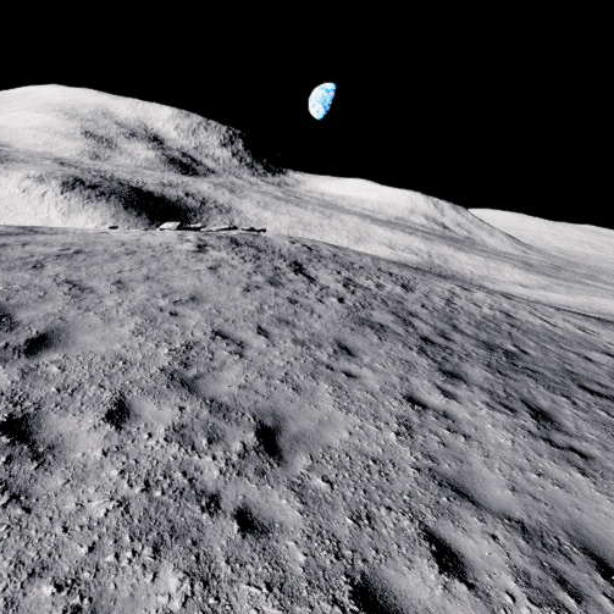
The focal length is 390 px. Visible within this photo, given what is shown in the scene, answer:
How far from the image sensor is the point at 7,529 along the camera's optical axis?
11.1ft

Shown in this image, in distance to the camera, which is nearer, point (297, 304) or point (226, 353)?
point (226, 353)

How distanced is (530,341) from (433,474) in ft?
33.9

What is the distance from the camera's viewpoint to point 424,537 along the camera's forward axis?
163 inches

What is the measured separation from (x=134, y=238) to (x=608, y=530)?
16.7 metres

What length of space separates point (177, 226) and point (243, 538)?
23.5 metres

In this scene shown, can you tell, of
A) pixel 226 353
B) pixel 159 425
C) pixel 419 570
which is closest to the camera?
pixel 419 570

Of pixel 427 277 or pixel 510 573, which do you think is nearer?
pixel 510 573

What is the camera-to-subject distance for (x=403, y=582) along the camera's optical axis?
3581 mm

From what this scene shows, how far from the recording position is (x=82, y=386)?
5.51 meters

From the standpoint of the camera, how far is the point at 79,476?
4.03 meters

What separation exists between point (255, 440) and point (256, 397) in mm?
1072

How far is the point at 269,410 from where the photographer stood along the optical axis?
19.2 feet

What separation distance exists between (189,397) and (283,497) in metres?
2.21

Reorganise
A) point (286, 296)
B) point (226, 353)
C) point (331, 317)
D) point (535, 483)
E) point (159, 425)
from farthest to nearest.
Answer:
point (286, 296) → point (331, 317) → point (226, 353) → point (535, 483) → point (159, 425)

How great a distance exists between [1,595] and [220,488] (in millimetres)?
1817

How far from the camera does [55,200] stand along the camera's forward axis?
7503 cm

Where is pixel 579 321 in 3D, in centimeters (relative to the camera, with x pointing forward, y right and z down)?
(1986, 1416, 75)

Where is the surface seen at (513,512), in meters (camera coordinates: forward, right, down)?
(4.79, 2.53, 2.51)

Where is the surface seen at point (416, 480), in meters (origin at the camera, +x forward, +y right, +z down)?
(5.00, 1.41, 2.20)

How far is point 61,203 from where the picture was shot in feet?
246

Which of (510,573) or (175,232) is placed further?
(175,232)

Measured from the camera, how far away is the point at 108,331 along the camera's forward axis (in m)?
7.32
